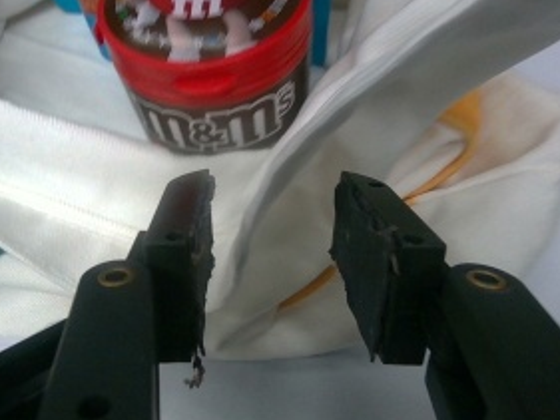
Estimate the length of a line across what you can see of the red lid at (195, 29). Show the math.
Actual span ≈ 6.0 cm
Opposite edges: (98, 29), (309, 29)
Span in the image = 309 - 98 = 211 px
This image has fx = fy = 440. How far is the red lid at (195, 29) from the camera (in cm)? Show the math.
Depth = focal length × actual span / span in the image = 440 × 6.0 / 211 = 12.5 cm
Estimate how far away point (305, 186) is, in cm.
11.5
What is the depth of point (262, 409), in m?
0.138
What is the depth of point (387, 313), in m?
0.074
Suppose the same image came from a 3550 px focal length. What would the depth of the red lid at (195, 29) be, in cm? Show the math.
Depth = focal length × actual span / span in the image = 3550 × 6.0 / 211 = 100.9 cm
